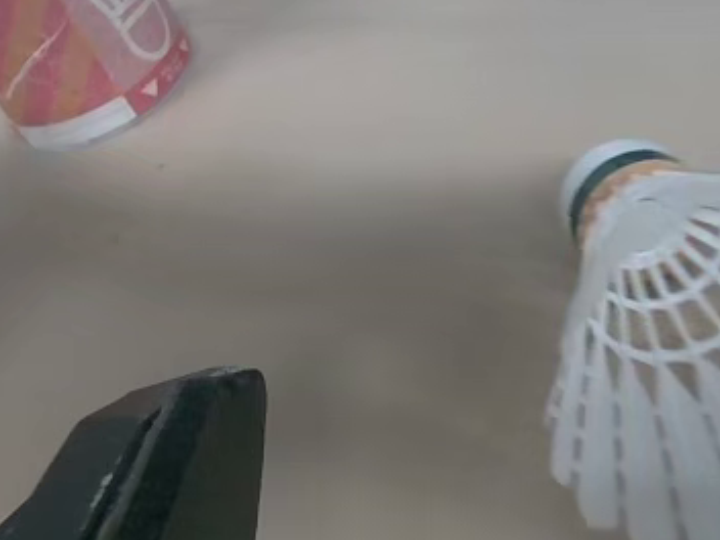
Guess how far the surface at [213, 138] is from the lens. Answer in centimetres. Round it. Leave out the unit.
25
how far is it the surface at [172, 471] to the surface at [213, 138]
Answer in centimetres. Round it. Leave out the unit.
19
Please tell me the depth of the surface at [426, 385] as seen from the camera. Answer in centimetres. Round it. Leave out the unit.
15
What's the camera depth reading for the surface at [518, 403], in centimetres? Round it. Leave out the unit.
14
